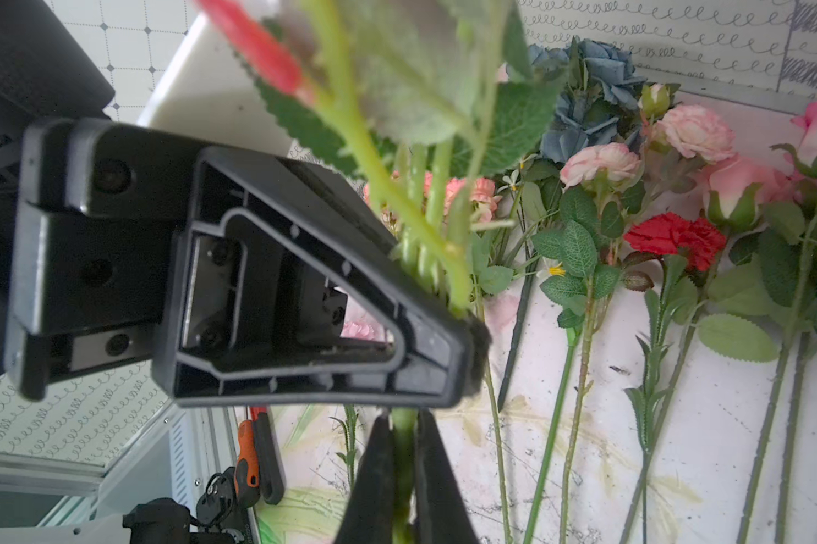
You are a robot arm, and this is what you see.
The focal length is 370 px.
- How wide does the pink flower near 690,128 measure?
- 44 mm
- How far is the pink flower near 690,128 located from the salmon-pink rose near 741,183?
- 58 mm
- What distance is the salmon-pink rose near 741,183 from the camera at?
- 311 mm
